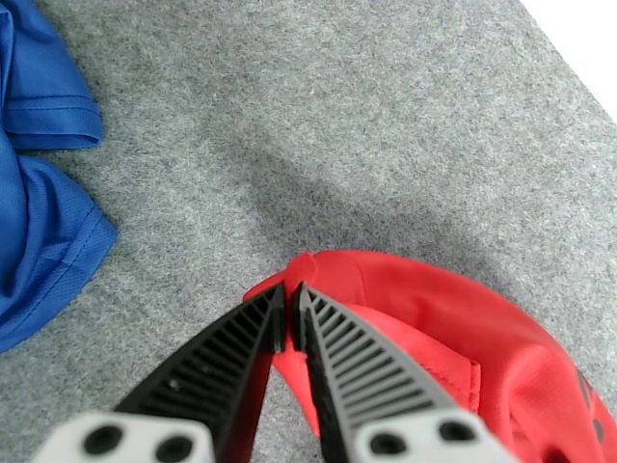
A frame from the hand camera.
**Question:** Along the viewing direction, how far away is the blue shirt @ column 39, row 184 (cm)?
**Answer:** around 19.3 cm

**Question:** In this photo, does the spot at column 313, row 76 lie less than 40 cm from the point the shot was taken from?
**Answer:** yes

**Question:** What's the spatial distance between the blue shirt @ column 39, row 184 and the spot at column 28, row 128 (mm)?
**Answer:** around 28 mm

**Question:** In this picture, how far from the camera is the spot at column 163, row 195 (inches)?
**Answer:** around 8.4 in

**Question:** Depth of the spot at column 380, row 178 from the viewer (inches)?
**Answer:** around 9.6 in

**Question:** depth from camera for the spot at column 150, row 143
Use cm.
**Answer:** around 21.5 cm

